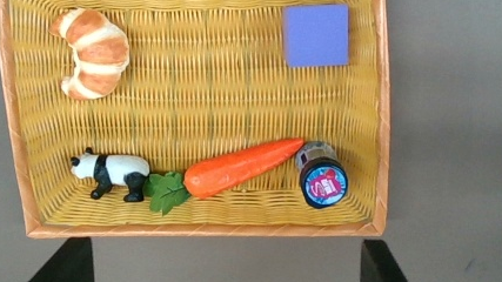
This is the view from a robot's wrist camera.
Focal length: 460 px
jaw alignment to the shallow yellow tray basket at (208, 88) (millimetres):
left: 44, up: 36
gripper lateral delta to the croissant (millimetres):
left: 152
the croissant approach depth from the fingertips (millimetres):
317
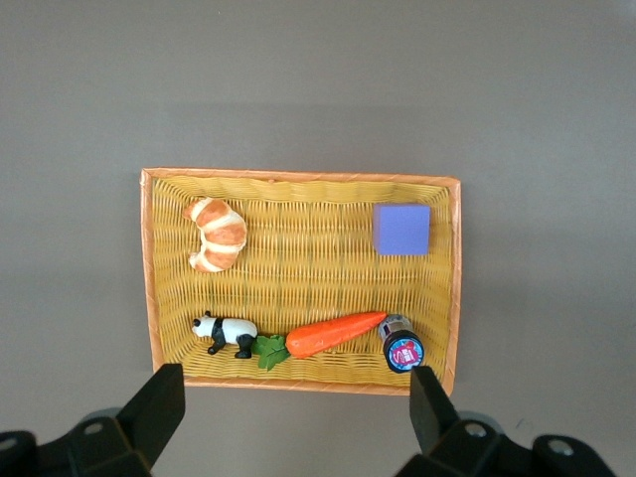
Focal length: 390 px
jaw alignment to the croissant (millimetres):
left: 116, up: 55
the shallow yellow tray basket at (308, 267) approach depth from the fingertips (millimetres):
379
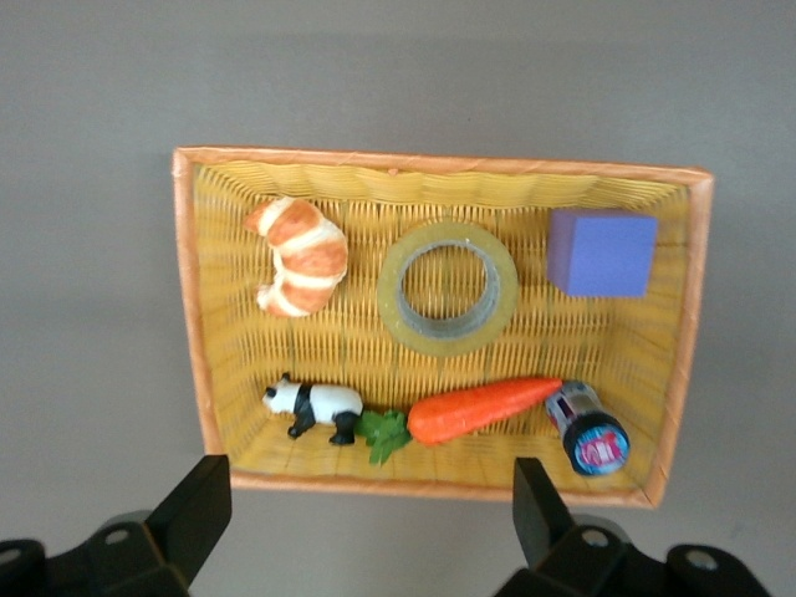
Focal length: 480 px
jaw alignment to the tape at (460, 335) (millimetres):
right: 58, up: 16
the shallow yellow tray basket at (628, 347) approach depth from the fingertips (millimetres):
263
